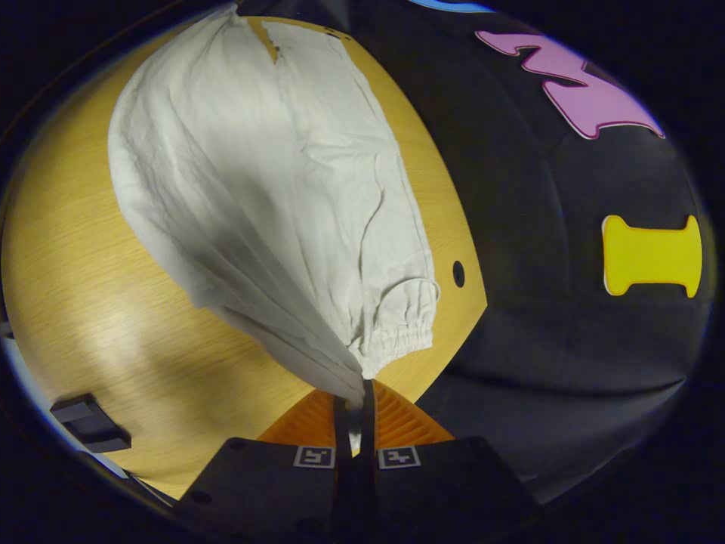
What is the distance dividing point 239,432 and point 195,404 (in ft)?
0.156

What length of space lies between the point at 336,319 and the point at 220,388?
12.5cm

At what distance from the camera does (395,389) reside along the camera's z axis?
0.282m

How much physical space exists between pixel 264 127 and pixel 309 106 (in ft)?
0.310

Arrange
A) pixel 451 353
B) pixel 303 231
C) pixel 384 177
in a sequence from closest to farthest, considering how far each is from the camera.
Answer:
pixel 303 231
pixel 384 177
pixel 451 353

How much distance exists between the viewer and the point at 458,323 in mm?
427

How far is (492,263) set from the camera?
19.96 inches

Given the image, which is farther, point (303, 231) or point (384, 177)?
point (384, 177)

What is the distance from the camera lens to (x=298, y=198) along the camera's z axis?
0.211 m

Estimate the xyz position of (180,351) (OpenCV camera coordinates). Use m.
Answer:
(-0.131, 0.065, 0.129)

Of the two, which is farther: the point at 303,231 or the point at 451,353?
the point at 451,353

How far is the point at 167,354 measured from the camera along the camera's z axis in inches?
4.75

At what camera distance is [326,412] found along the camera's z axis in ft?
0.298

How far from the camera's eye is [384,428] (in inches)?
3.12

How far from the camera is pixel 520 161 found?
0.337 m

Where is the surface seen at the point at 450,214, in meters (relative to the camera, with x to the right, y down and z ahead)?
(0.180, -0.132, 0.458)

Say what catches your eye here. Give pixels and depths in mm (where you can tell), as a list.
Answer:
- table [86,286]
- gathered elastic waistband [399,329]: 273 mm
- trousers [260,196]: 185 mm

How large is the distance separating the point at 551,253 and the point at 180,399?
1.926ft
